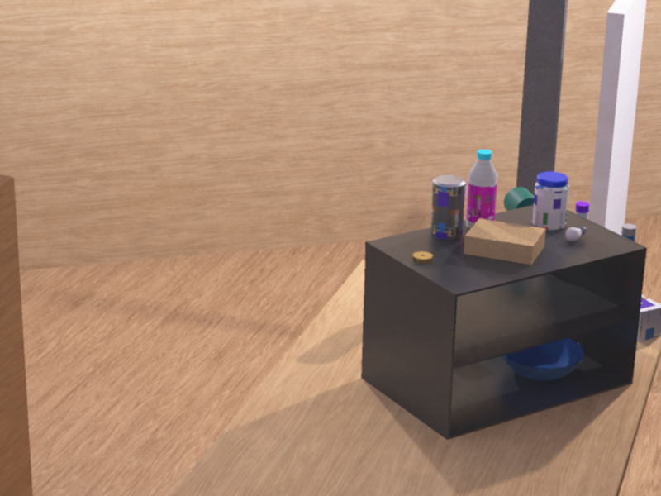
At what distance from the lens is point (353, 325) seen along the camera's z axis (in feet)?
11.560

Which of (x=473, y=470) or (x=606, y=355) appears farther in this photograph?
(x=606, y=355)

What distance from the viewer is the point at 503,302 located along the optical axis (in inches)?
128.70

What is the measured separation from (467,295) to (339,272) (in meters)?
2.311

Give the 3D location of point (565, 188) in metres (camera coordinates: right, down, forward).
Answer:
(0.485, -0.124, 3.214)

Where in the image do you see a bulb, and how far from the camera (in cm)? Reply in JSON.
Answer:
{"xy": [575, 233], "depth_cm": 317.1}

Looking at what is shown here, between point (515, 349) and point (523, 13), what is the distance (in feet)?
9.448

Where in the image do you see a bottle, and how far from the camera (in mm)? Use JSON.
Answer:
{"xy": [482, 189], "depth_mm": 3200}

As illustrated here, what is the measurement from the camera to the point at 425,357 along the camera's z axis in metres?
3.054

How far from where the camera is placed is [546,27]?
4494mm

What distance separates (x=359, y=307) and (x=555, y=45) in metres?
1.285

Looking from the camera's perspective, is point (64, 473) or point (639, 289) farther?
point (64, 473)

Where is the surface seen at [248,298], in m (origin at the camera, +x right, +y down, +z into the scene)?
(-0.283, 0.175, 5.365)

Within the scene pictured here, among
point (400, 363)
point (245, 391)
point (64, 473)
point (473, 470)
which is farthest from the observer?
point (245, 391)

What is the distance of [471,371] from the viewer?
3.308 m

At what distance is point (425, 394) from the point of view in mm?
3079

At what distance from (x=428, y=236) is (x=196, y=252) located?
2.612 metres

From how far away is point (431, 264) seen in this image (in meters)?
3.061

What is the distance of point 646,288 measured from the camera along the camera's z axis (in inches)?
217.48
